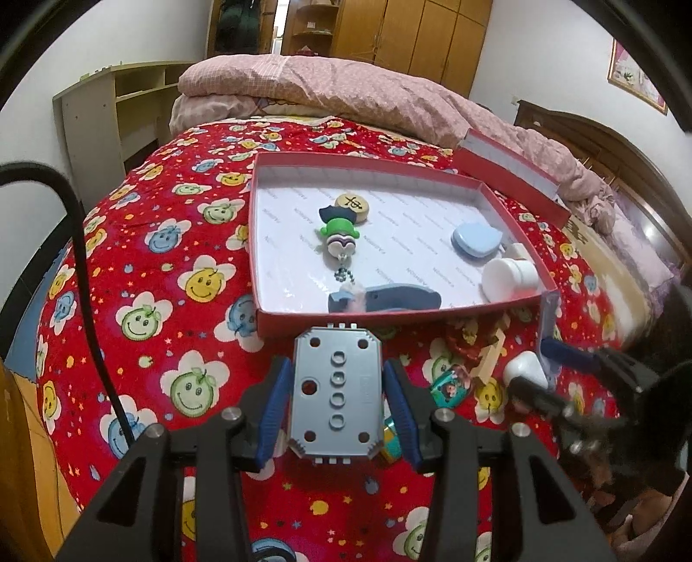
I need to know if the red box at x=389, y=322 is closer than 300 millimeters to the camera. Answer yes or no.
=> Yes.
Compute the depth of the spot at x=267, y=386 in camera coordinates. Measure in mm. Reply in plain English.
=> From the lens, the spot at x=267, y=386 is about 92 millimeters away.
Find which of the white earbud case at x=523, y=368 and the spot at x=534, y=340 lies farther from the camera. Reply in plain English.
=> Between the white earbud case at x=523, y=368 and the spot at x=534, y=340, the object deeper in the scene is the spot at x=534, y=340.
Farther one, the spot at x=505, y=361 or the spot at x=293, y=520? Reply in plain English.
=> Of the two, the spot at x=505, y=361 and the spot at x=293, y=520, the farther is the spot at x=505, y=361.
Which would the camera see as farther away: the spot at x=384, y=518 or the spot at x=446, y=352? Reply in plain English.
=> Ranking the spot at x=384, y=518 and the spot at x=446, y=352 by depth, the farther comes out as the spot at x=446, y=352.
